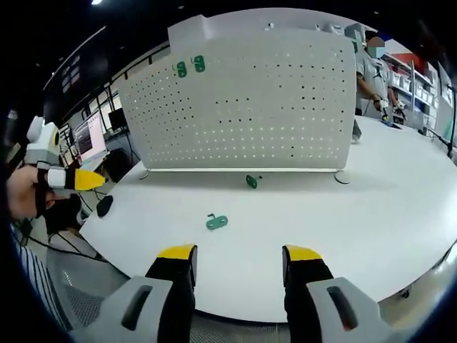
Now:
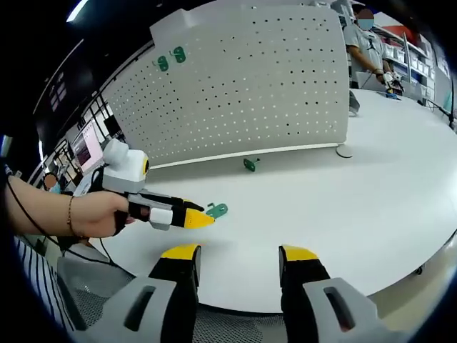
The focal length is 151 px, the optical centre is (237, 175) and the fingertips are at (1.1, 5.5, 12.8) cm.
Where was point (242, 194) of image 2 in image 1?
[242, 208]
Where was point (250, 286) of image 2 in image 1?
[246, 294]
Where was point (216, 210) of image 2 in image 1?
[217, 221]
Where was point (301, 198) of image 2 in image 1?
[299, 218]
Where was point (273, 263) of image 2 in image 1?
[269, 272]
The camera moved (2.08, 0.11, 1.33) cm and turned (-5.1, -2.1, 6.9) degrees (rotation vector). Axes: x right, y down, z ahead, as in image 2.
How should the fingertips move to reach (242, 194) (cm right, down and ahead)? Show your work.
Same point in image 1: (242, 208)
Lens distortion: small
Without the rotation = (242, 208) rotated by (5.1, 2.1, -6.9) degrees = (251, 193)
Disparity in x = 251 - 242 = 9 px, too small to triangulate
Depth by eye ≈ 31.7 cm
Right of the camera = (x - centre x) * depth / focal length = (242 - 237) * 31.7 / 151 = 1.0 cm
Down from the camera = (y - centre y) * depth / focal length = (194 - 175) * 31.7 / 151 = 4.0 cm
Offset = (right, down, depth) - fingertips = (1.0, 4.0, 31.7) - (1.1, 5.5, 12.8) = (-0.1, -1.5, 18.9) cm
Is that point where the fingertips would close? no
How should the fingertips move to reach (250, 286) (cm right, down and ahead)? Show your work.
Same point in image 1: (246, 294)
Lens distortion: too large to triangulate
Depth by eye ≈ 17.6 cm
Right of the camera ≈ 1.8 cm
Down from the camera ≈ 16.1 cm
Offset = (right, down, depth) - fingertips = (1.8, 16.1, 17.6) - (1.1, 5.5, 12.8) = (0.7, 10.6, 4.8) cm
Is that point where the fingertips would close? no
